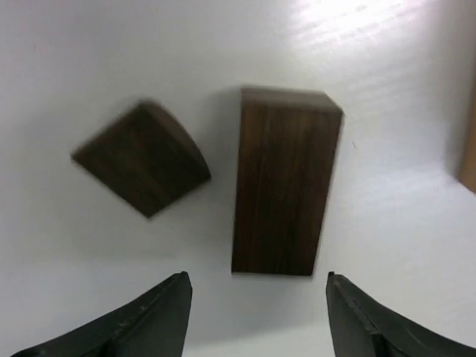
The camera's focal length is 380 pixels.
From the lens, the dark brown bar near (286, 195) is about 0.12 meters away.
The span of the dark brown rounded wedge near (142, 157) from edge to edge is 0.03 meters.
